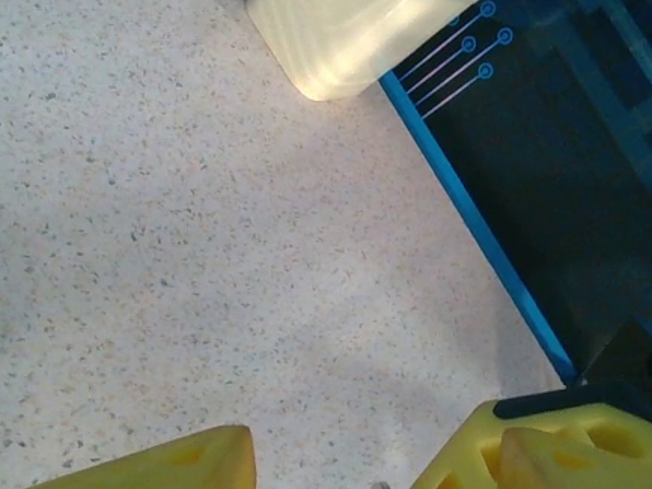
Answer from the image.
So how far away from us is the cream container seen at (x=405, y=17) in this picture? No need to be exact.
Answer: 48 centimetres.
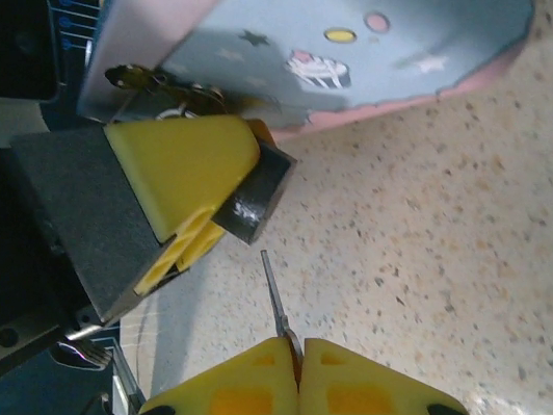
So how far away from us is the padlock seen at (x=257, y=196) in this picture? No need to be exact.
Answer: 13 centimetres.
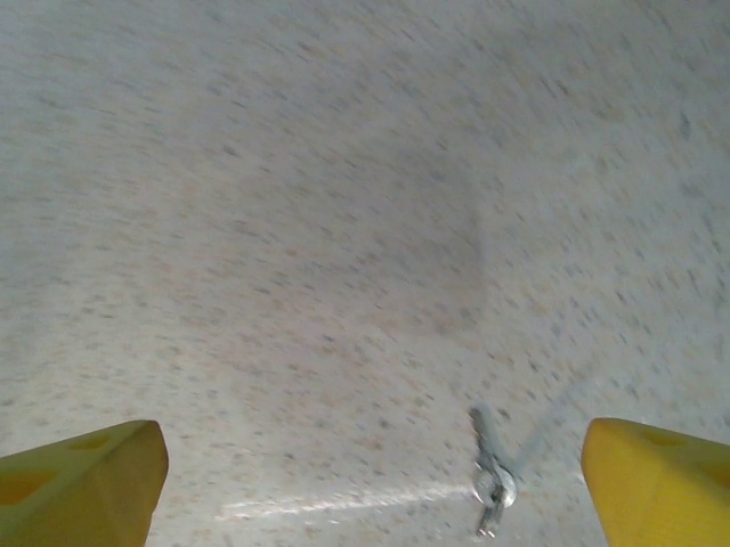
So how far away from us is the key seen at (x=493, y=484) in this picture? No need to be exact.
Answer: 18 centimetres.
